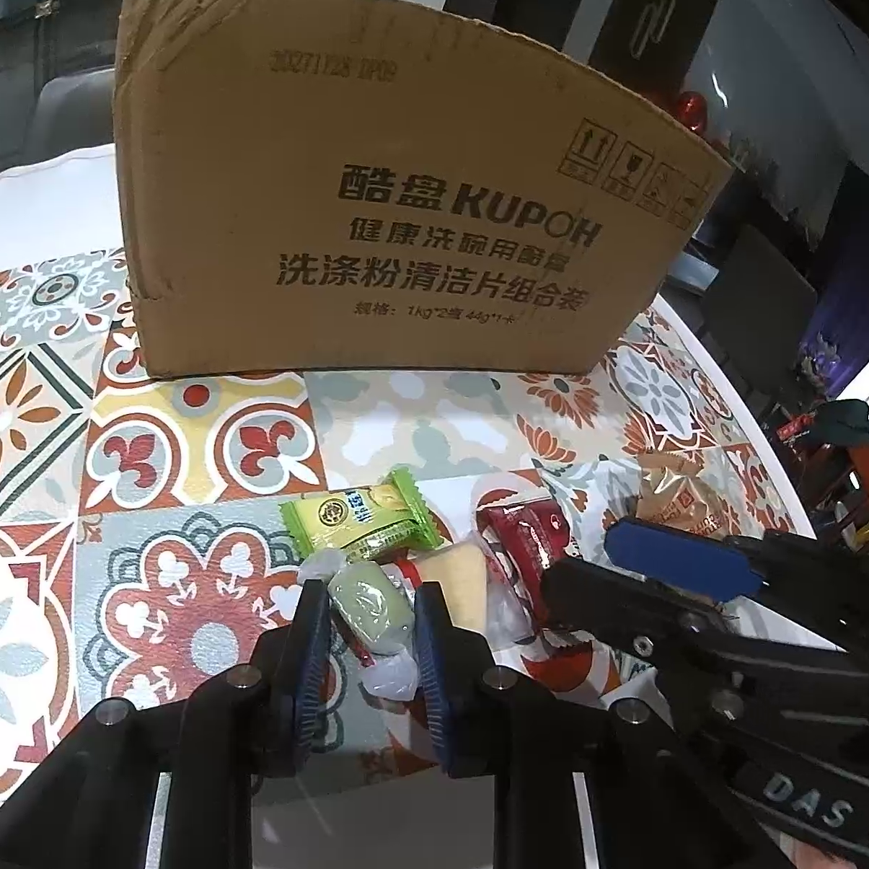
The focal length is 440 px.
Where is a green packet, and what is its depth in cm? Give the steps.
Position in the image: (359, 523)
Edge pixels: (295, 542), (426, 505)
Apparent span = √((426 - 295)² + (542 - 505)²) = 136 px
True span ≈ 4.4 cm
Distance from the camera = focal length · true span / apparent span = 440 · 4.4 / 136 = 14.2 cm
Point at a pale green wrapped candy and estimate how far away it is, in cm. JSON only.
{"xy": [370, 613], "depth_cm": 11.8}
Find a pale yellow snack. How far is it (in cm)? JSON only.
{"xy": [460, 580], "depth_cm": 13.5}
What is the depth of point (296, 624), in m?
0.099
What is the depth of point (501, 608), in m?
0.144
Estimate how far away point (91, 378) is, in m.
0.160
